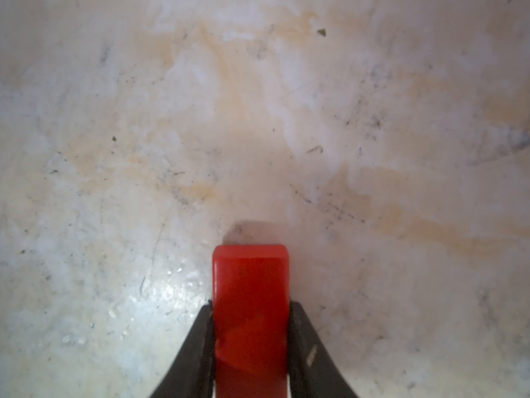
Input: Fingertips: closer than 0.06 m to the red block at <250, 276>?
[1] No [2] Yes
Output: [2]
